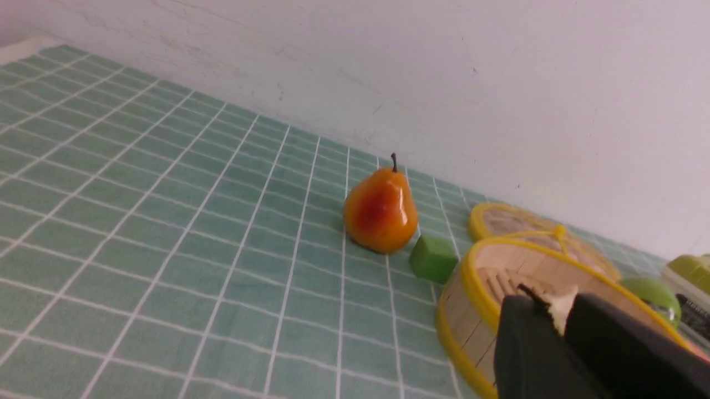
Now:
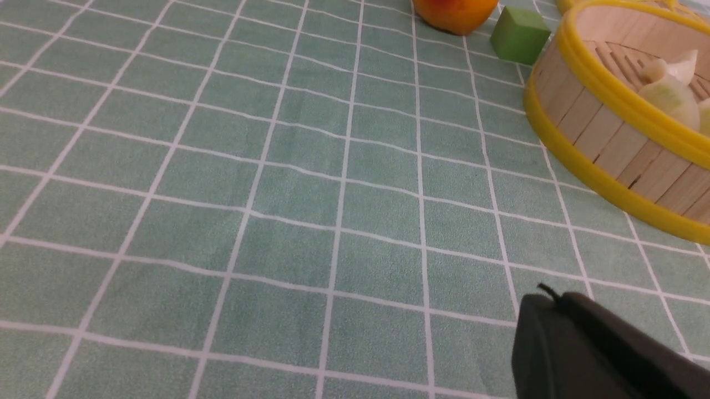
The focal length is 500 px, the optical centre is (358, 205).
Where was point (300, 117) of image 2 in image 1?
[231, 330]
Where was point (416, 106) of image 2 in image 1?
[339, 321]
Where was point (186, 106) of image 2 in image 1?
[126, 318]
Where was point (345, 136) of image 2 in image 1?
[271, 351]
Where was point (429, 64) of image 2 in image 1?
[355, 280]
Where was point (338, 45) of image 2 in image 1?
[276, 260]
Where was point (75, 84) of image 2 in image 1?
[24, 292]
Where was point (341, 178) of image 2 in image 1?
[263, 394]
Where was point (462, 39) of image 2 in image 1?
[385, 257]
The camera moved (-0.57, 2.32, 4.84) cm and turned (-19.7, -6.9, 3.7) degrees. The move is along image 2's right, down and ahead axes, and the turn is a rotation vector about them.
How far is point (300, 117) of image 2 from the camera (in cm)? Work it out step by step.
In image 1: (231, 330)
Lens distortion: small
With the camera's turn undone = (231, 330) rotated by (19.7, 6.9, -3.7) degrees = (299, 160)
Shift in y = 160 - 117 = 43 px
Pixels from centre = 160 - 205 = -45 px
Depth = (focal length · move down - pixels from centre · move ahead) / shift = (500 · 2.32 - (-45) · 4.84) / 43 = (1160 - (-217.8)) / 43 = 1377.8 / 43 = 32.0 cm
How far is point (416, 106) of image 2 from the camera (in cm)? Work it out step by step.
In image 1: (339, 321)
Lens distortion: small
With the camera's turn undone = (339, 321) rotated by (19.7, 6.9, -3.7) degrees = (402, 146)
Shift in y = 146 - 106 = 40 px
Pixels from centre = 146 - 205 = -59 px
Depth = (focal length · move down - pixels from centre · move ahead) / shift = (500 · 2.32 - (-59) · 4.84) / 40 = (1160 - (-285.56)) / 40 = 1445.56 / 40 = 36.1 cm
